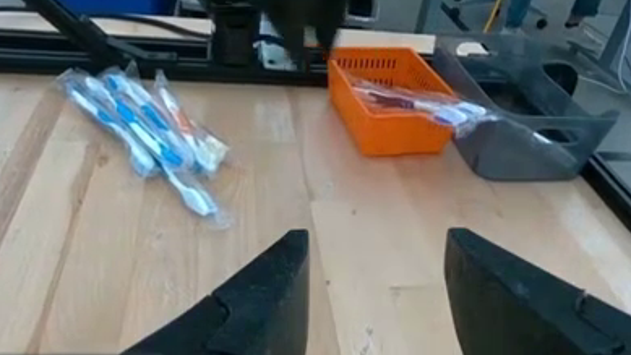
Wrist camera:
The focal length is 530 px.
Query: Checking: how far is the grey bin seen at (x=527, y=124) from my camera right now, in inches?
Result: 19.1 inches
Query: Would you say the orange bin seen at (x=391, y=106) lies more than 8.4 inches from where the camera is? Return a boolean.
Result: true
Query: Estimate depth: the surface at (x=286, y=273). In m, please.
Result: 0.082 metres
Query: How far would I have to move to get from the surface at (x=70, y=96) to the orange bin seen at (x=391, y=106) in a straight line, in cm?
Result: 33.0 centimetres
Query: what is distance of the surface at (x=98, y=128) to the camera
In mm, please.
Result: 508 millimetres
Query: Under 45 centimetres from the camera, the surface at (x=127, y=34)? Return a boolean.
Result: false
